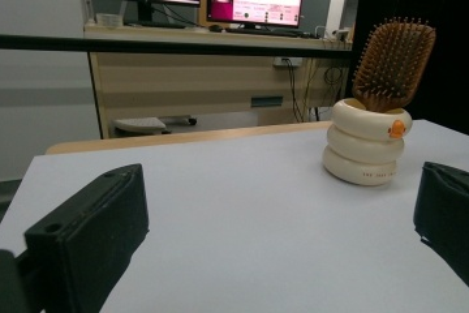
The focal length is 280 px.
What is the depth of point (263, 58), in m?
1.56
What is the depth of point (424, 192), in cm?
8.5
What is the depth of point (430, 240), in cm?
8.4
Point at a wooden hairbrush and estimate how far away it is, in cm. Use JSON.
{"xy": [400, 41], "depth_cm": 37.3}
